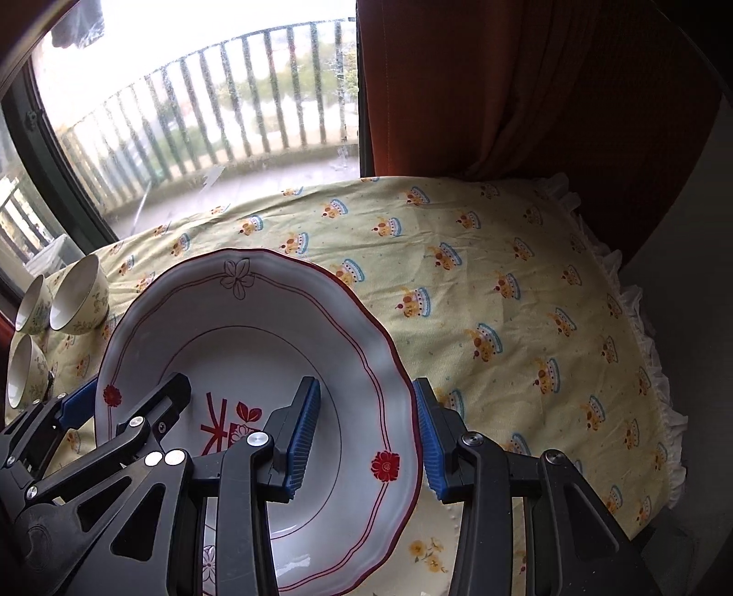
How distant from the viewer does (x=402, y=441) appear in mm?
95

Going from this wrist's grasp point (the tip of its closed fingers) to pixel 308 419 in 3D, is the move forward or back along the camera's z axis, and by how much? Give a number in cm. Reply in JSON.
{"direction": "back", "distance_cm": 3.1}

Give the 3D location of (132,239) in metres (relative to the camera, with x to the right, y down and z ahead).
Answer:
(-0.410, -0.134, 0.362)

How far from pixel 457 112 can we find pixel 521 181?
0.18 meters

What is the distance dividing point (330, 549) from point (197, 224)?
1.421 feet

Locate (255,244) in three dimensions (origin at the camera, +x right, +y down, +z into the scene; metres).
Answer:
(-0.140, -0.090, 0.339)

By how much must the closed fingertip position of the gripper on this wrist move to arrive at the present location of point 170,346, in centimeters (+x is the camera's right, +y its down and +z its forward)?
(-10.9, -1.8, 0.2)

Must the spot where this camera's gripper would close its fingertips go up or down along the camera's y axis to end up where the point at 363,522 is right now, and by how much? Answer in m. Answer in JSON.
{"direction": "down", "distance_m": 0.048}

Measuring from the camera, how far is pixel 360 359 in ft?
0.37

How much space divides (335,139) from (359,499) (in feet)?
6.90

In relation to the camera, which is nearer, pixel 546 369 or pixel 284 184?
pixel 546 369

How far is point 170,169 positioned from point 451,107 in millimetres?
2256

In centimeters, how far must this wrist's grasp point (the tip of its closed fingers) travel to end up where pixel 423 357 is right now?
13.9

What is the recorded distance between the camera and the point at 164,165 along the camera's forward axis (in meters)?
1.55

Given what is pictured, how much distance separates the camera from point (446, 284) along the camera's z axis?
29.9 cm

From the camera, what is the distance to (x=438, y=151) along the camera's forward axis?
365 millimetres

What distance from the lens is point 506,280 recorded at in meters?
0.30

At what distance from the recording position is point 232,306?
0.432 feet

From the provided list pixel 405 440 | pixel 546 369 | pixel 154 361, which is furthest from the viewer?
pixel 546 369

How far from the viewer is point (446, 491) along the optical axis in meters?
0.07

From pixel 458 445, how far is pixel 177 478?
84 mm

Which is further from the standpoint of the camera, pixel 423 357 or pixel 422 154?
pixel 422 154

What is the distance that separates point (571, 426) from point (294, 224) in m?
0.41

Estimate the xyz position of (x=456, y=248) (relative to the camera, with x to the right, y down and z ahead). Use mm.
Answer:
(114, -81, 326)

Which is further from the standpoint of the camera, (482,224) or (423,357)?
(482,224)

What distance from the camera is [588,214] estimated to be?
1.146 feet

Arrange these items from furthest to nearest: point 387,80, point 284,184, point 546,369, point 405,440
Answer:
point 284,184 > point 387,80 > point 546,369 > point 405,440
